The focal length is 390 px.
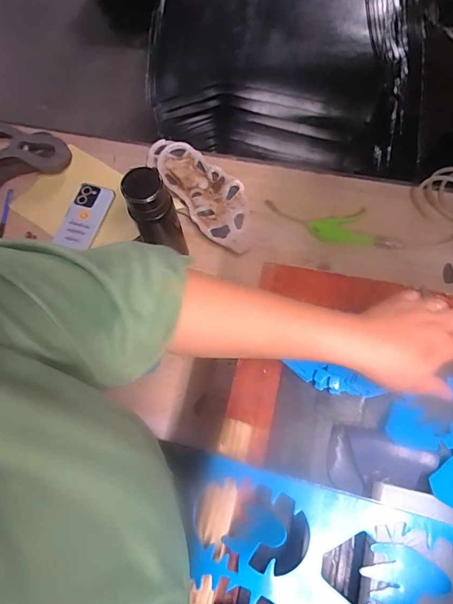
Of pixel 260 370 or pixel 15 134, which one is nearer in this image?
pixel 260 370

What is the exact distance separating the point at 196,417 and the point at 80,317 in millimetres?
451

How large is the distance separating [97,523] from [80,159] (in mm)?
853

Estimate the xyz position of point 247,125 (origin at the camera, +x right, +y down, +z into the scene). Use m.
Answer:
(0.054, -0.436, 0.995)

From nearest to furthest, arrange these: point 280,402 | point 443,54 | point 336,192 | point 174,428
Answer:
1. point 280,402
2. point 174,428
3. point 336,192
4. point 443,54

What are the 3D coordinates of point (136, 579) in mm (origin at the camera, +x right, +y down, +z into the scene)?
(-53, 165, 219)

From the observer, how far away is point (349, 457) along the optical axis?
38.1 cm

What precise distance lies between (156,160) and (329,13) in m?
0.580

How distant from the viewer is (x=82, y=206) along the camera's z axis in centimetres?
87.7

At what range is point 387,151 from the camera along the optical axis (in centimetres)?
102.2

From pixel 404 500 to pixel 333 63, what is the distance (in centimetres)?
97.5

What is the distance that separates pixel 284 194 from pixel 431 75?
0.937 metres

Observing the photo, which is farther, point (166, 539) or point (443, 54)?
point (443, 54)

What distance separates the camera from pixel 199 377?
0.702 meters

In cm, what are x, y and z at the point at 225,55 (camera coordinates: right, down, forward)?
(0.1, -59.2, 97.7)

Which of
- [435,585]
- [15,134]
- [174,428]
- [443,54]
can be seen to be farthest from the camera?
[443,54]

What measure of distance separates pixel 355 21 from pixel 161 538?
1.194 metres

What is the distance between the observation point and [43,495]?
0.206 meters

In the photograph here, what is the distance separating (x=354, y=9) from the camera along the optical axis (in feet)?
3.355

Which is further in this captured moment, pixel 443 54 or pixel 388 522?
pixel 443 54

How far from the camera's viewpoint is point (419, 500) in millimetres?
341

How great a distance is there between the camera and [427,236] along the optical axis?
75.9cm

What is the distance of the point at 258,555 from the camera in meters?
0.326
